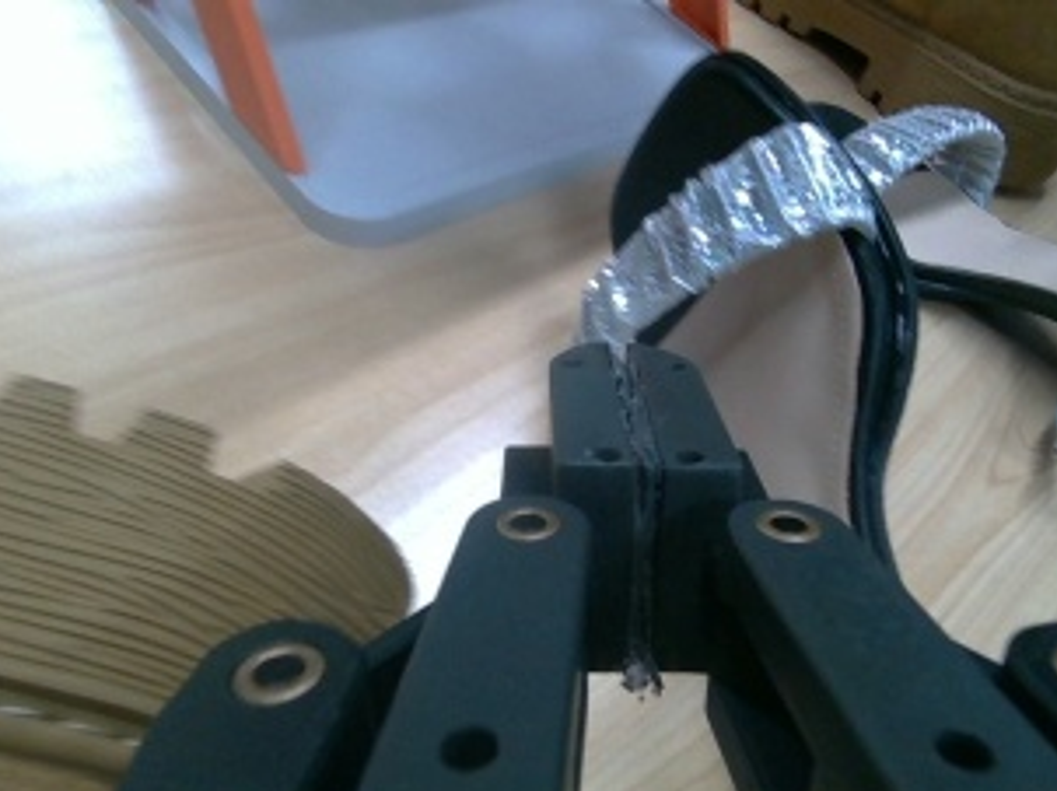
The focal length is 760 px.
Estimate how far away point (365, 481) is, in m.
0.208
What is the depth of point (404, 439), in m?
0.218
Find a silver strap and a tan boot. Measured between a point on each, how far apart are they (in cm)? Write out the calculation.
Silver strap: pixel (782, 194), depth ≈ 17.2 cm
Tan boot: pixel (1013, 61), depth ≈ 35.0 cm
Gap in the image plane ≈ 19.7 cm
Depth gap = 35.0 − 17.2 = 17.8 cm
Total distance = √(gap in the image plane² + depth gap²) = √(19.7² + 17.8²) = 26.6 cm
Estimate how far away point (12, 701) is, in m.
0.088
